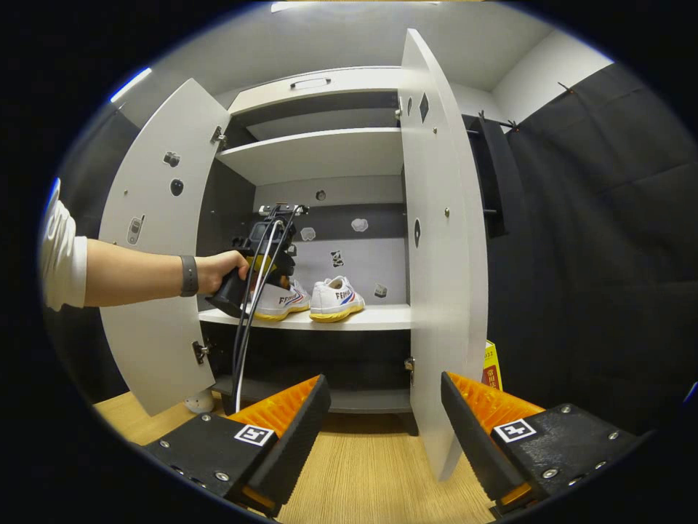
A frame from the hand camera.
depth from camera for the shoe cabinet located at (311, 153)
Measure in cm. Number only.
51.3
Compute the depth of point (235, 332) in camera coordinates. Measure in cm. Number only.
58.8
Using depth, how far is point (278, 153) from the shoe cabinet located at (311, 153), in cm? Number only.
8.3
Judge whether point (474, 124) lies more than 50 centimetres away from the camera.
yes
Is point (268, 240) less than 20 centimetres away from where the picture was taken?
no
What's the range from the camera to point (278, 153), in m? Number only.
0.501
